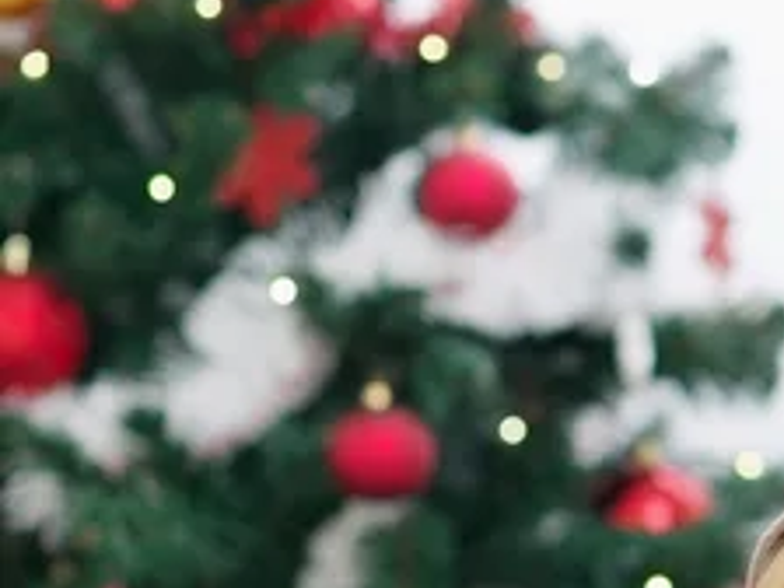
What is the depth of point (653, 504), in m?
3.490
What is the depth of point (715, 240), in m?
3.631
